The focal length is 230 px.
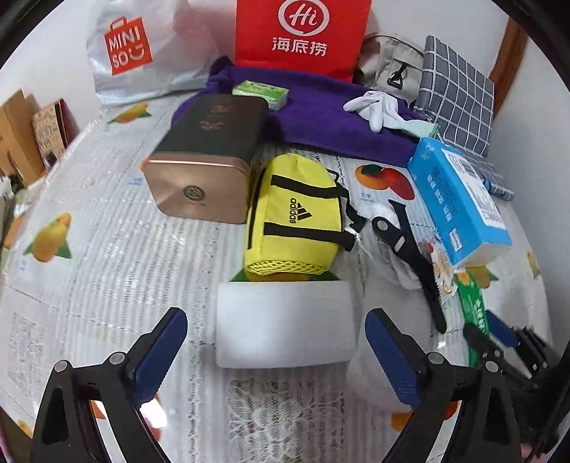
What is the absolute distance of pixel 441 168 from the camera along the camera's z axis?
0.680 feet

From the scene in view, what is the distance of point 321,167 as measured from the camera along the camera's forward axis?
0.663 feet

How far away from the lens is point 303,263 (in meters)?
0.150

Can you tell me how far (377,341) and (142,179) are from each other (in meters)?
0.249

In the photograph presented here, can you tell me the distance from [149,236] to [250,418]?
0.161m

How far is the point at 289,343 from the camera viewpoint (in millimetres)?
113

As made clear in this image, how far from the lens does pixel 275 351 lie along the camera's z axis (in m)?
0.111

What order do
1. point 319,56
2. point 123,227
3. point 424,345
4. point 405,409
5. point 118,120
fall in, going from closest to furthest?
point 405,409, point 424,345, point 123,227, point 118,120, point 319,56

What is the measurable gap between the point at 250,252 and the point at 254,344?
64mm

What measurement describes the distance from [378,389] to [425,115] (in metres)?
0.438

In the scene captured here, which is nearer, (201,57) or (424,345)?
(424,345)

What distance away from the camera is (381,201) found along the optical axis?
0.765ft

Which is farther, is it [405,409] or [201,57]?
[201,57]

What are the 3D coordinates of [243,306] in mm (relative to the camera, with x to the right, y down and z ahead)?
(-23, 41, 120)

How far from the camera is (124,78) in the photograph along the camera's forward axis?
24.7 centimetres

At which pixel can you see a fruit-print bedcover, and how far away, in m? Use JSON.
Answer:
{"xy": [105, 226], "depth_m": 0.167}

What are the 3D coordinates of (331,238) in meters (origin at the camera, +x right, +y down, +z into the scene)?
(0.034, 0.005, 0.165)

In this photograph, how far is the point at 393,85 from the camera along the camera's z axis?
355 mm
